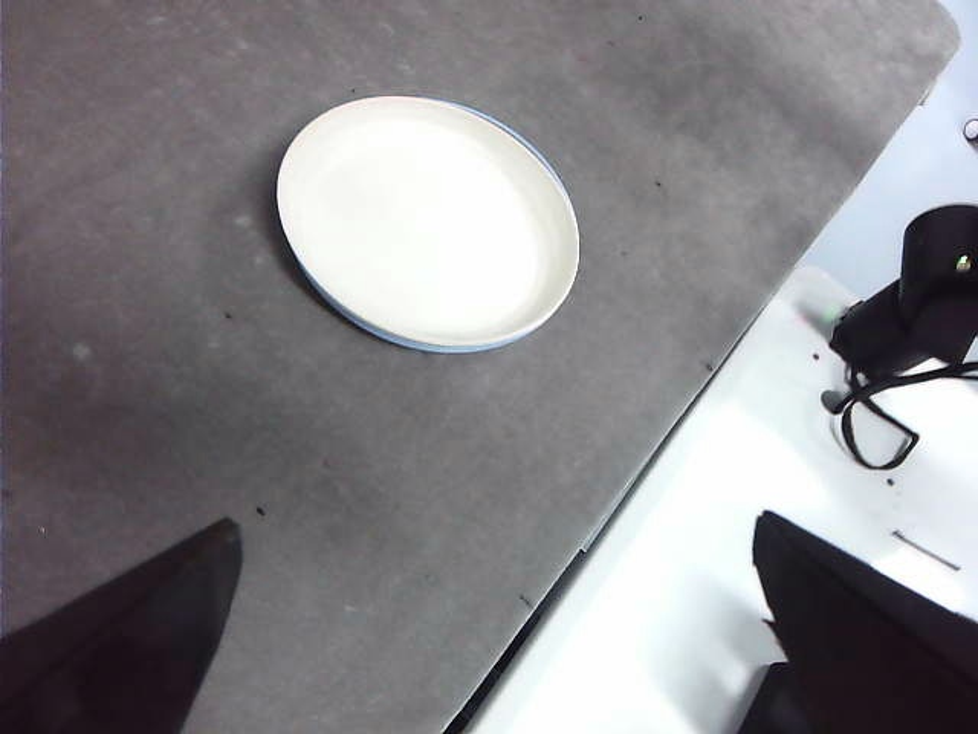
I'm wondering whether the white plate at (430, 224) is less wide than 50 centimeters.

Yes

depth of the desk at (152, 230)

Roughly 17.0 inches

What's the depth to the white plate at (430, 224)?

Roughly 19.0 inches

